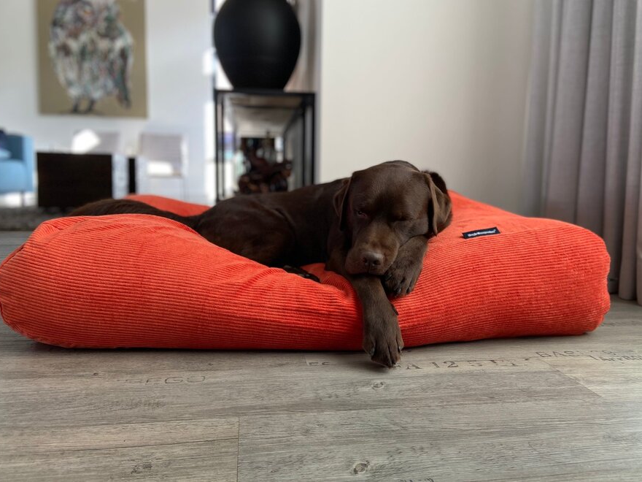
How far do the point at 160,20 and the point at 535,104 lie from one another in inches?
316

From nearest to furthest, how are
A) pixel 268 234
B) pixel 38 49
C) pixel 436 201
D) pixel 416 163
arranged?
pixel 436 201 < pixel 268 234 < pixel 416 163 < pixel 38 49

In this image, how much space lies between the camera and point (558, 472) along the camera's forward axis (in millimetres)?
928

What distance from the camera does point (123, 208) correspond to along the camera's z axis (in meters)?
2.07

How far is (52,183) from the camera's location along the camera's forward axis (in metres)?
5.59

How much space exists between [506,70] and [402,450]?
119 inches

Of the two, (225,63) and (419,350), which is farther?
(225,63)

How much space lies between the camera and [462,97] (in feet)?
10.9

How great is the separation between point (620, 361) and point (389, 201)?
0.85 meters

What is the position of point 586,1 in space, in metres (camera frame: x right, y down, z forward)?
(1.38, -1.25, 2.64)

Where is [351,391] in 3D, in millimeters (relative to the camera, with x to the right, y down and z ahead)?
(75, 373, 1255)

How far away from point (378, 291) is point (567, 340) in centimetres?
74

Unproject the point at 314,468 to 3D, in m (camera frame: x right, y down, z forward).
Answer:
(-0.01, 0.41, 0.92)

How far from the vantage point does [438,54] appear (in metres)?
3.28

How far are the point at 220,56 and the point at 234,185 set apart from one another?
3.95 metres

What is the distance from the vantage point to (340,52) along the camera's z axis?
3.22 m

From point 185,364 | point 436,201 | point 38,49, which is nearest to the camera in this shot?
point 185,364

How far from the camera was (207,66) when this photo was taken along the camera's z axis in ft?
31.0

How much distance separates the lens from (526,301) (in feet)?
5.40

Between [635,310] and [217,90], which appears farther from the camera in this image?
[217,90]

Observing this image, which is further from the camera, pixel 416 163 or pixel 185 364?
pixel 416 163

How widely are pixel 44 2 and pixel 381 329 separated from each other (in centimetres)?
1005

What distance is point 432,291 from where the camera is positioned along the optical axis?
1579mm
